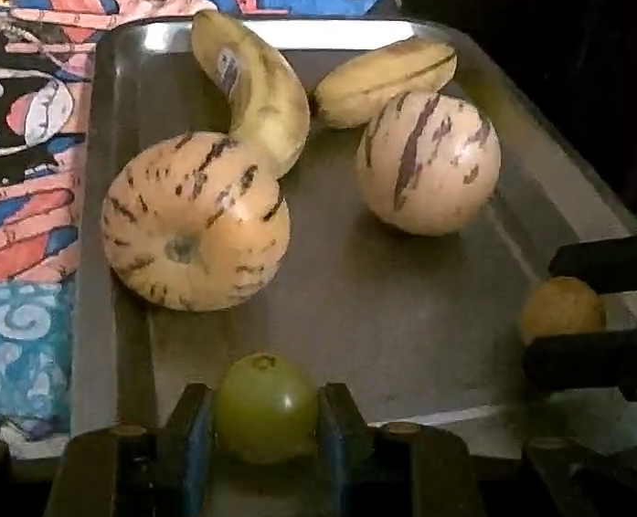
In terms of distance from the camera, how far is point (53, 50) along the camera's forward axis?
1.078 feet

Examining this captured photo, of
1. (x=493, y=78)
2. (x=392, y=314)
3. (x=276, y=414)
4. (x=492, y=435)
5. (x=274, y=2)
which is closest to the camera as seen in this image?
(x=276, y=414)

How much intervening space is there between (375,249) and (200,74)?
14.4 cm

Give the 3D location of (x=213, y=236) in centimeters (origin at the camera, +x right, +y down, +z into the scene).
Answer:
(-2.7, -0.6, 17.3)

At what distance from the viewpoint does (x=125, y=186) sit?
179 millimetres

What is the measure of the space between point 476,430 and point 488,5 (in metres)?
0.872

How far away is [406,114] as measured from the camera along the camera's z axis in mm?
219

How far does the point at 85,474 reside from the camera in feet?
0.284

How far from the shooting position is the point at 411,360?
0.201 metres

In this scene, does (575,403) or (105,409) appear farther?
(575,403)

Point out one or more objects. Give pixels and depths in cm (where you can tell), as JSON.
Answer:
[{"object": "banana", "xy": [259, 92], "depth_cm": 25.4}, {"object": "metal tray", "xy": [405, 335], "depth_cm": 20.8}, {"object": "ribbed yellow fruit", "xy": [387, 81]}, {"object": "green grape", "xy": [265, 408], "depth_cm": 14.9}]

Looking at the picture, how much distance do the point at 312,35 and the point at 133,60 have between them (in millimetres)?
100

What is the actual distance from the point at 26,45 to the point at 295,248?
211 mm

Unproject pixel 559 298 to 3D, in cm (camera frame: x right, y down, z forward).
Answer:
(7.1, 1.2, 19.2)

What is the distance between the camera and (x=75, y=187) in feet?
0.794

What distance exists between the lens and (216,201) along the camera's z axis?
0.566ft

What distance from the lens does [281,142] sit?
0.807 ft

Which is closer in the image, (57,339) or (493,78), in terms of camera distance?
(57,339)
